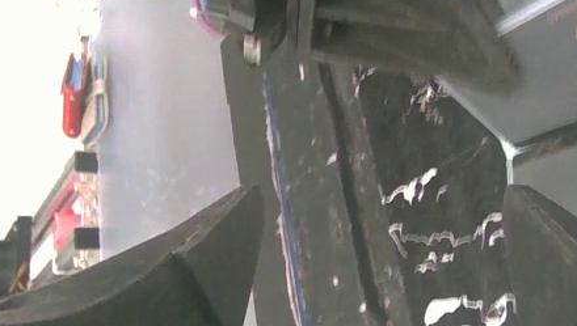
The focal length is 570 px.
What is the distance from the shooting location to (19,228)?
1.032 m

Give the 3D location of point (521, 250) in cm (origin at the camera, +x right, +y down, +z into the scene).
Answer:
(4.7, 1.8, 10.9)

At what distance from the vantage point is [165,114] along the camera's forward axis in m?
0.629

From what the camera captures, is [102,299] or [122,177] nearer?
[102,299]

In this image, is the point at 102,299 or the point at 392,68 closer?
the point at 102,299

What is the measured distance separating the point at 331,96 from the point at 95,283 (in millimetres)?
308

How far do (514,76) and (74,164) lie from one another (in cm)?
74.9

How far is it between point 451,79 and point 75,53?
73.9 cm

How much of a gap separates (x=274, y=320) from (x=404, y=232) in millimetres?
143

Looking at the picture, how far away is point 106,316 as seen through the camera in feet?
0.233

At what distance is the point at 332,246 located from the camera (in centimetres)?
36.6

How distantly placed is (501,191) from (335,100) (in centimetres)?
14.9

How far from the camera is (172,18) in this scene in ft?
2.104

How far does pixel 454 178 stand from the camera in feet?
0.911

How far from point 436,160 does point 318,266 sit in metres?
0.124

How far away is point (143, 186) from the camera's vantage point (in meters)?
0.666

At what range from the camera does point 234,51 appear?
504mm

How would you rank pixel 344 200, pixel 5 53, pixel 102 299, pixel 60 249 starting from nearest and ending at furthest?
pixel 102 299, pixel 344 200, pixel 60 249, pixel 5 53

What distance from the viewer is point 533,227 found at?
103 millimetres

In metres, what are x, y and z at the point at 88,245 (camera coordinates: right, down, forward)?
(-0.253, 0.105, 0.802)

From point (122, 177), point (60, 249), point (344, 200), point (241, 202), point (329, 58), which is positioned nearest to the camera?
point (241, 202)

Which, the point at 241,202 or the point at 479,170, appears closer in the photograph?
the point at 241,202

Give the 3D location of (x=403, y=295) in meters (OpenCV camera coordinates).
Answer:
(0.062, 0.071, 0.306)
